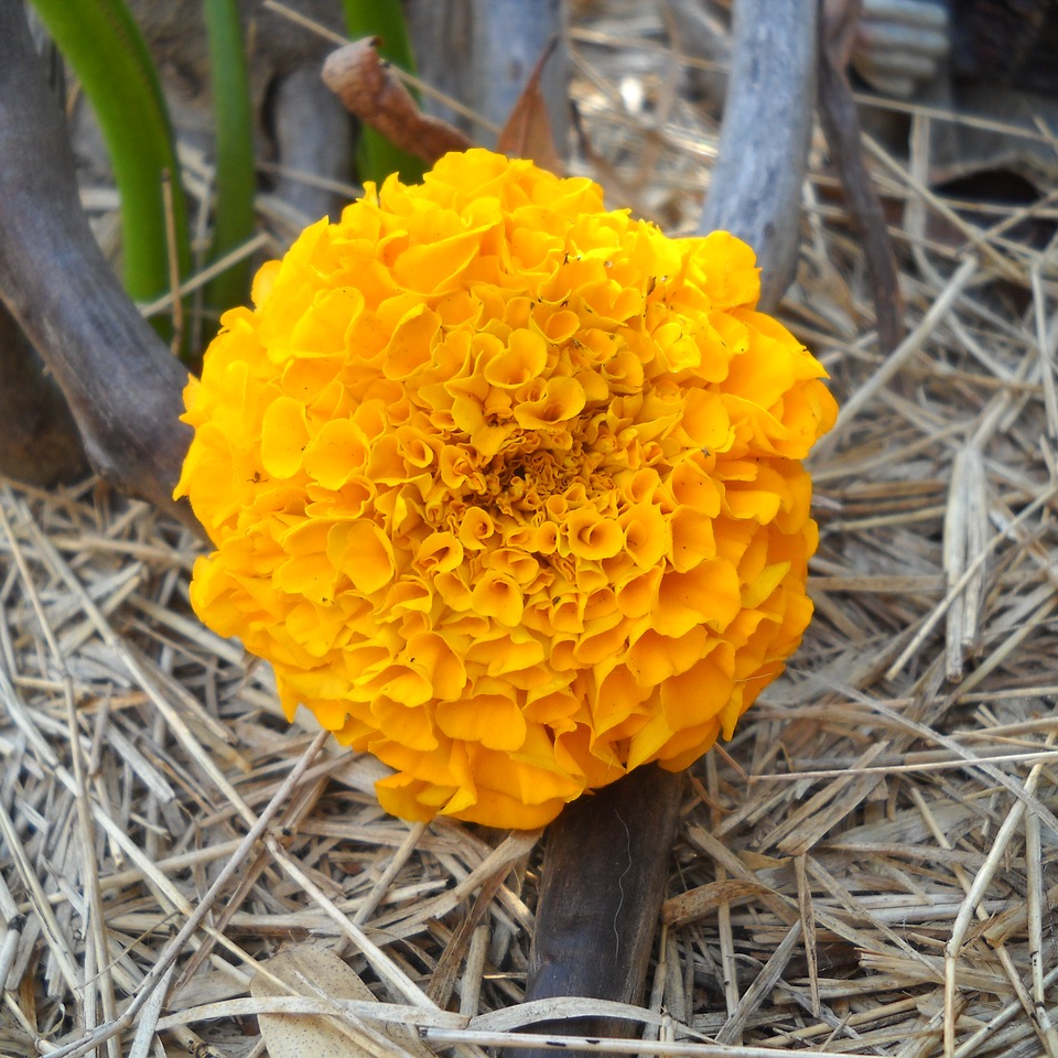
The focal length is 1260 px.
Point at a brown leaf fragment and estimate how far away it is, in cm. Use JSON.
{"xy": [386, 101], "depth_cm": 19.1}
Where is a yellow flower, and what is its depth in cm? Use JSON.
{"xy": [505, 488], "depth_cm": 14.6}
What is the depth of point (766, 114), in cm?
20.3
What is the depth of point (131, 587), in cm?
19.8
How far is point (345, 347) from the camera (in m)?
0.144
